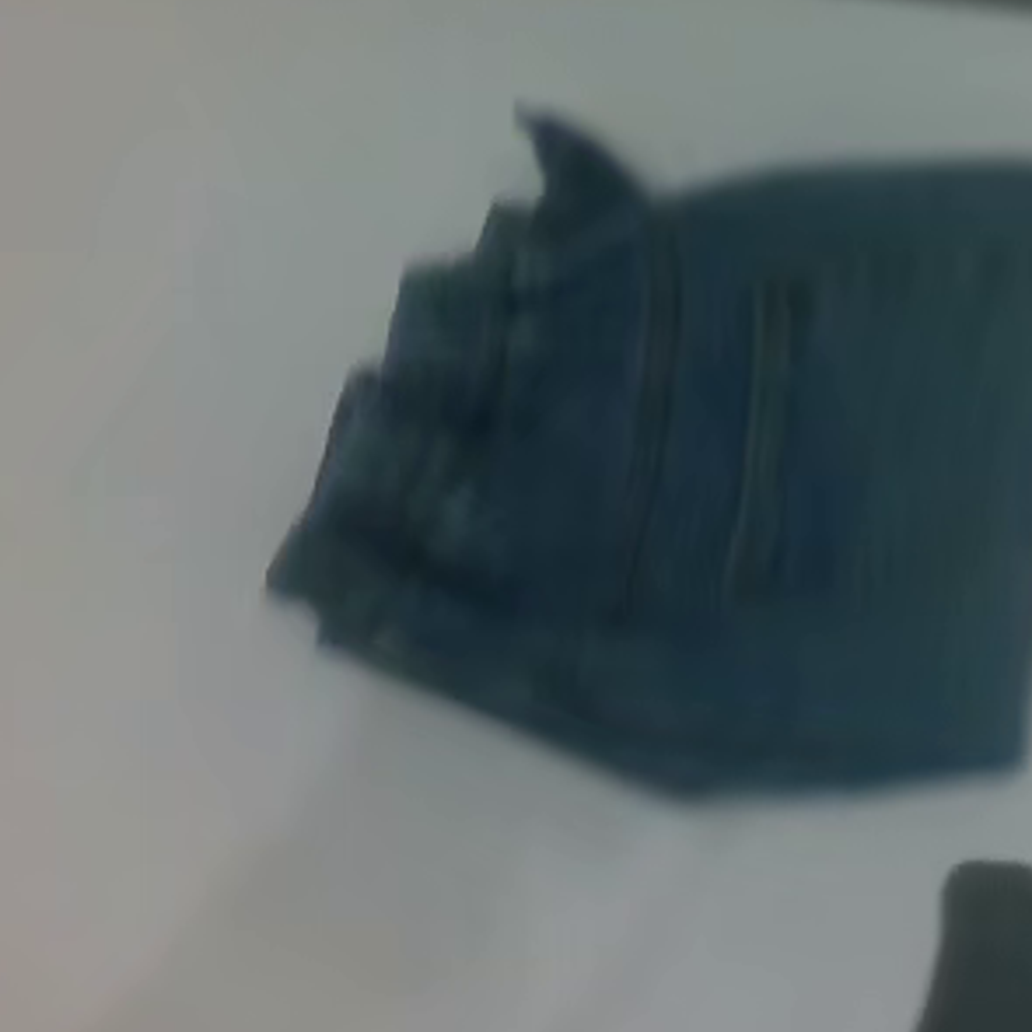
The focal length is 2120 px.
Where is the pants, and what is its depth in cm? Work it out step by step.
Pixel: (725, 477)
Opposite edges: (626, 774), (740, 179)
Span in pixels = sqrt((740 - 626)**2 + (774 - 179)**2) = 606 px
True span ~ 22.6 cm
Depth = focal length * true span / span in pixels = 2120 * 22.6 / 606 = 79.1 cm
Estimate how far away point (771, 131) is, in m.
0.818
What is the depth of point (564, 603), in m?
0.734
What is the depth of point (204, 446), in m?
0.820
